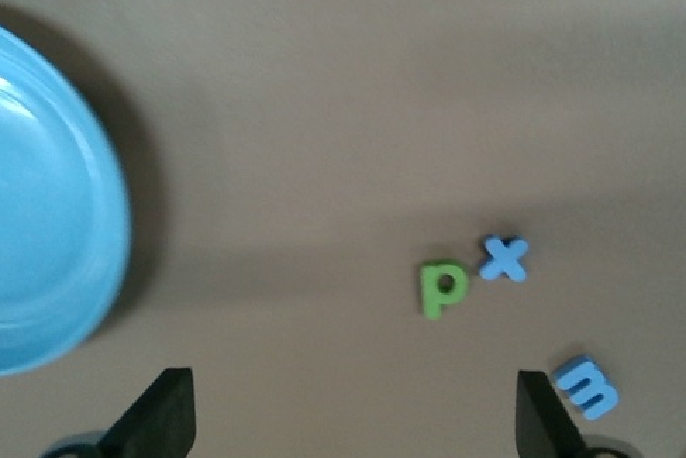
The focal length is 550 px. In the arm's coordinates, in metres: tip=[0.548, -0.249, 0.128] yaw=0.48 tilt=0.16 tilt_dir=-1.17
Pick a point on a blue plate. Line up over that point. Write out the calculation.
Blue plate: pixel (33, 223)
Going straight down, the gripper lands at: (373, 244)
Offset right in the image ≈ -0.183 m
Offset up in the image ≈ 0.016 m
Image right, in the arm's axes = (cos(yaw), sin(yaw)) = (cos(0.48), sin(0.48)) = (0.887, 0.462)
Image up, in the arm's axes = (-sin(yaw), cos(yaw)) = (-0.462, 0.887)
Move = offset right * image right + offset up * image up = -0.183 * (0.887, 0.462) + 0.016 * (-0.462, 0.887) = (-0.170, -0.070) m
Target = tip + move = (0.548, -0.249) + (-0.170, -0.070) = (0.378, -0.319) m
Length of the move = sqrt((-0.170)^2 + (-0.070)^2) = 0.184 m
Lined up before the move (within 0.02 m)? 0.184 >= 0.02, so no
